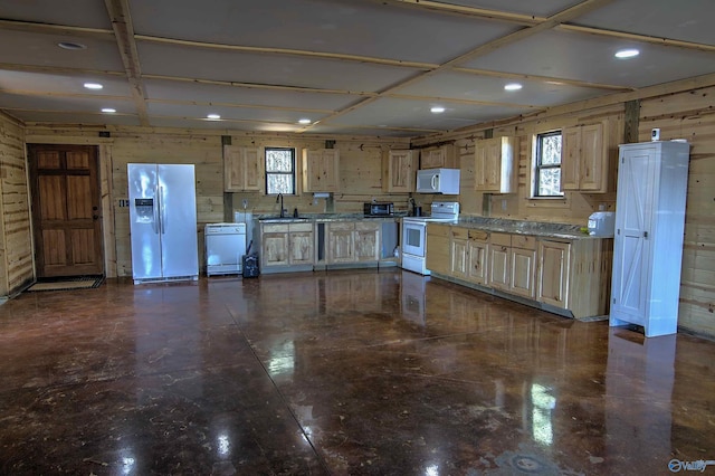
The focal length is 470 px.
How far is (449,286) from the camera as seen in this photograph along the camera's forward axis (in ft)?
22.6

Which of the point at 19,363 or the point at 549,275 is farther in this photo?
the point at 549,275

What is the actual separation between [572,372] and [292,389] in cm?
215

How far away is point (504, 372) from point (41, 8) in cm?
392

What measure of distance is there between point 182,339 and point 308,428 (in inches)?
84.2

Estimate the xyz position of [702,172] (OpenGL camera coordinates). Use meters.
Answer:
(3.27, 0.62, -4.41)

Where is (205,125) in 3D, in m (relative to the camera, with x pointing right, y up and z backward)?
(-2.46, 1.81, -7.51)

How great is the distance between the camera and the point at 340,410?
296cm

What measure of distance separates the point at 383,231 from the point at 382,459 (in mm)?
6230

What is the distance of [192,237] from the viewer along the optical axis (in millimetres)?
7297

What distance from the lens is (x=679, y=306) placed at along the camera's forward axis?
4.66m

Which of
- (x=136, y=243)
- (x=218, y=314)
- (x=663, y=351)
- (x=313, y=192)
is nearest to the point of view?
(x=663, y=351)

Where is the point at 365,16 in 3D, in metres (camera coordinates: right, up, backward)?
(0.05, 1.35, -2.84)

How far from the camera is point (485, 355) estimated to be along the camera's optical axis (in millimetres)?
3977

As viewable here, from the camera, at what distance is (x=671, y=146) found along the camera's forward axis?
4.38 meters

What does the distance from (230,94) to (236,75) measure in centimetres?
88

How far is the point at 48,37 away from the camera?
323 centimetres

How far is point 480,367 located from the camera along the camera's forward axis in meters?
3.72

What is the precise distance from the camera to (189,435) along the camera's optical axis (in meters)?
2.67

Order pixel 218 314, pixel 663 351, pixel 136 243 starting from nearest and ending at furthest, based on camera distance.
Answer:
pixel 663 351 → pixel 218 314 → pixel 136 243

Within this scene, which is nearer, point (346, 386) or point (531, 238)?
point (346, 386)

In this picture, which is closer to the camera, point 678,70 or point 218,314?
point 678,70

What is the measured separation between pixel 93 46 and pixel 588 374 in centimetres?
445
